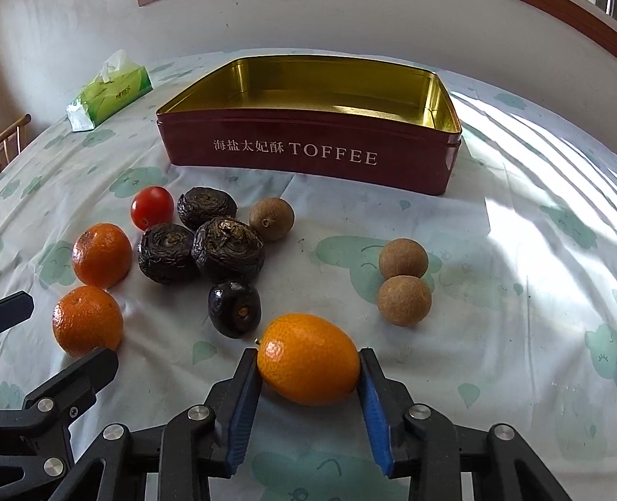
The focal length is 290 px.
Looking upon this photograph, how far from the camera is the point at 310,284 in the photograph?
0.494ft

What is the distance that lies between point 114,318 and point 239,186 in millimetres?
123

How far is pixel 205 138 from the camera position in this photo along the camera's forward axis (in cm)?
20.6

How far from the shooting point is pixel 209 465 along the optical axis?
0.185ft

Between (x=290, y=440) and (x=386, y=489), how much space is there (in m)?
0.046

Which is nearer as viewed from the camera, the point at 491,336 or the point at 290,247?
the point at 491,336

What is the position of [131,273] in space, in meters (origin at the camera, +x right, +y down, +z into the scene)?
(-0.110, 0.012, 0.158)

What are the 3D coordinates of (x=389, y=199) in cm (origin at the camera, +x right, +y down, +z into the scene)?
(5.4, -3.5, 19.1)

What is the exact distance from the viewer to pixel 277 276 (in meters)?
0.154

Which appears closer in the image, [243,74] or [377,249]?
[377,249]

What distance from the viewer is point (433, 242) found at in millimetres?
167

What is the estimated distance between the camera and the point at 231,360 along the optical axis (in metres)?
0.124

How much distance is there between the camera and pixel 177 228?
155mm

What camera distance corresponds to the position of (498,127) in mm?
291

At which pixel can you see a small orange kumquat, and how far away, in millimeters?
(309, 358), 95 millimeters

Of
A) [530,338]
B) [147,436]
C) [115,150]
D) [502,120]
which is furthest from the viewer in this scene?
[502,120]

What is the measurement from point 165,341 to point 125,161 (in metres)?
0.218

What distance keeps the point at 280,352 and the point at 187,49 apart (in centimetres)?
95.0
